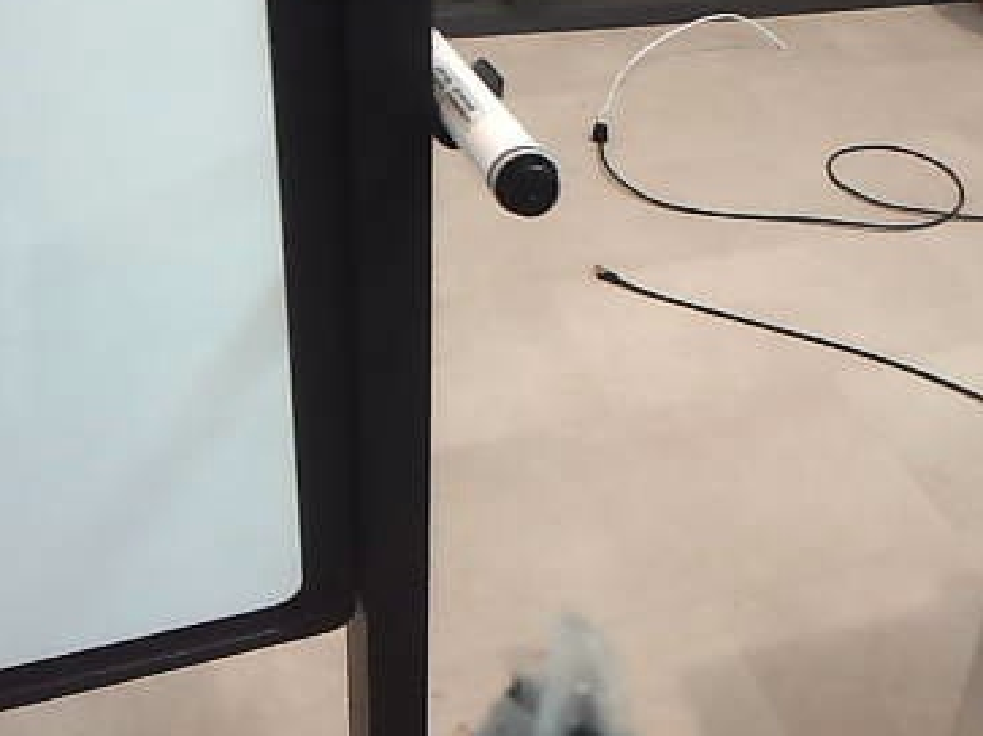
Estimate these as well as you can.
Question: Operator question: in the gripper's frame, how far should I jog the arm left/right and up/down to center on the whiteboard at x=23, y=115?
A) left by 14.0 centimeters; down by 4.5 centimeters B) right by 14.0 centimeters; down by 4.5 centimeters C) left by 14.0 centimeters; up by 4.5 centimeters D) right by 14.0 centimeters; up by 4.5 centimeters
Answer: A)

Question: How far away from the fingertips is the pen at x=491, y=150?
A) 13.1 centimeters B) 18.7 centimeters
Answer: B)

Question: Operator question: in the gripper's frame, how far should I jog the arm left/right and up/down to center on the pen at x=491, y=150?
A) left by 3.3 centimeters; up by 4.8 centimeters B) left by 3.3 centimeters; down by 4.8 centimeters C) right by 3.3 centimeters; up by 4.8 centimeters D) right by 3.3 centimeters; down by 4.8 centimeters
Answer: B)

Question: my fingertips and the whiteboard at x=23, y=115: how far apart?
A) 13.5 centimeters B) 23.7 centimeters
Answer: B)

